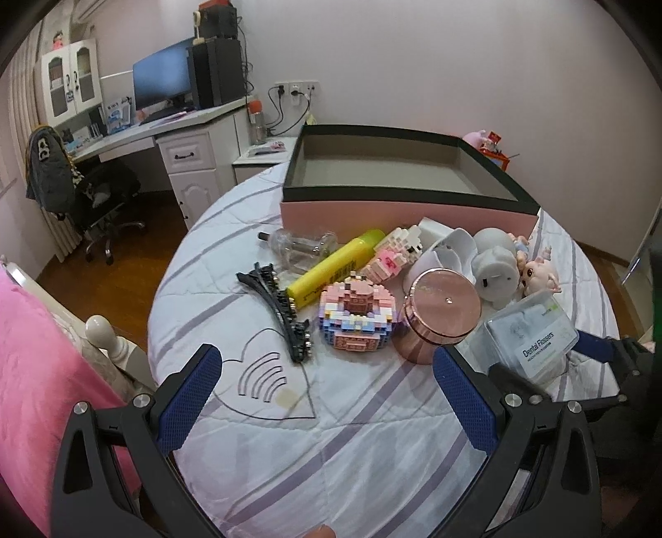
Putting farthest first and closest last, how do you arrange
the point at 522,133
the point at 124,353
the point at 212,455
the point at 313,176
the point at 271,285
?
the point at 522,133 > the point at 124,353 > the point at 313,176 > the point at 271,285 > the point at 212,455

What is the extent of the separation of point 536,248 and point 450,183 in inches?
6.52

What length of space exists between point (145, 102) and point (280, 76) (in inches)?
35.72

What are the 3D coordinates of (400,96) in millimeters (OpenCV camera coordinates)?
(407, -943, 1088)

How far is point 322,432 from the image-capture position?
12.3cm

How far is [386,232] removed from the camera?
0.231 meters

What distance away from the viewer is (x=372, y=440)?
119mm

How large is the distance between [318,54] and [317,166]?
116.7cm

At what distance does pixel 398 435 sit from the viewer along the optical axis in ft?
0.394

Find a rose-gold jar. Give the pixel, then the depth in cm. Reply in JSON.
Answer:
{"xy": [443, 314], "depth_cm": 12.6}

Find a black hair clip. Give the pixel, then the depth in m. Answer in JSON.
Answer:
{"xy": [277, 306], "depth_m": 0.175}

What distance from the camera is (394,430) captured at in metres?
0.122

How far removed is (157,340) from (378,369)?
6.64 inches

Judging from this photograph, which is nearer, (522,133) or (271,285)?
(271,285)

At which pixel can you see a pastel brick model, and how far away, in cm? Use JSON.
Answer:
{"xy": [356, 315], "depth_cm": 16.5}

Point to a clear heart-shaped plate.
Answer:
[265,384]

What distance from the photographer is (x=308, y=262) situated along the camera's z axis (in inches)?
8.51

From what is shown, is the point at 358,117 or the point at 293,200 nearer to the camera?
the point at 293,200

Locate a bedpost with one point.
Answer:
(99, 331)

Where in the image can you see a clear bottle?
(298,246)

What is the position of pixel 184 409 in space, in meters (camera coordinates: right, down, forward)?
(-0.050, 0.049, 0.072)

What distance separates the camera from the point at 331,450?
0.379 ft

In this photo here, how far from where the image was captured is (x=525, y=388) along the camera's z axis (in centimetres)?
9.6
